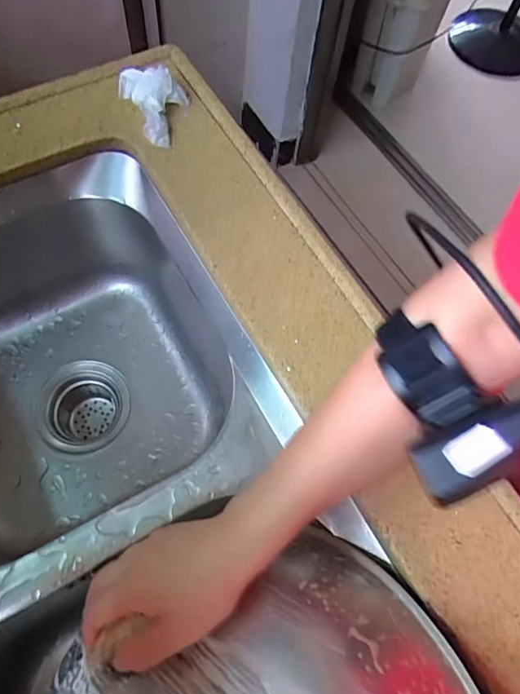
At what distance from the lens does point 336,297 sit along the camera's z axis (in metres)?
0.399

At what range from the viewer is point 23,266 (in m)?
0.515

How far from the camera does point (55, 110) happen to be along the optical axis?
1.500ft

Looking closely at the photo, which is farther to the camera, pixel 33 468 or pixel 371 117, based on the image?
pixel 371 117

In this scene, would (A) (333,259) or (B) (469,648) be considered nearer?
(B) (469,648)

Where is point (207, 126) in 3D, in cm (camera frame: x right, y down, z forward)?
(-5.2, -21.6, 46.6)

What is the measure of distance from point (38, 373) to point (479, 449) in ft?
1.592

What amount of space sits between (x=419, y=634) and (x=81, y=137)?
490 mm

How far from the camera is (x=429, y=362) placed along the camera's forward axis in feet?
0.807

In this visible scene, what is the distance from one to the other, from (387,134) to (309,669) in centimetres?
174.5

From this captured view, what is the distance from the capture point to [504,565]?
321 mm

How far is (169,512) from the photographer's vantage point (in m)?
0.350

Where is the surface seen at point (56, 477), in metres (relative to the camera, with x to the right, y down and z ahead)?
(-0.219, 0.141, 0.493)

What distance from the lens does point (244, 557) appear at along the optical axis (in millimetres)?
278

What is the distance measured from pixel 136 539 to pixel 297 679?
0.491 feet

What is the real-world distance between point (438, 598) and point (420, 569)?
20 millimetres

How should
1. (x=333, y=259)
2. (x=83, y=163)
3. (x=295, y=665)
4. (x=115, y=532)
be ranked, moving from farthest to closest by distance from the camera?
(x=83, y=163) → (x=333, y=259) → (x=115, y=532) → (x=295, y=665)

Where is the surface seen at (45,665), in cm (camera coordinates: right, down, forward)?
(-20.6, 30.5, 43.2)

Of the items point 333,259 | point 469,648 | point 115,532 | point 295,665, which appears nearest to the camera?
point 295,665

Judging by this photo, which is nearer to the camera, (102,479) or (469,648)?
(469,648)

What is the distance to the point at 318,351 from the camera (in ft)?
1.237

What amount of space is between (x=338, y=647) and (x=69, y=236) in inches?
17.82

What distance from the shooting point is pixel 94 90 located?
1.549 ft
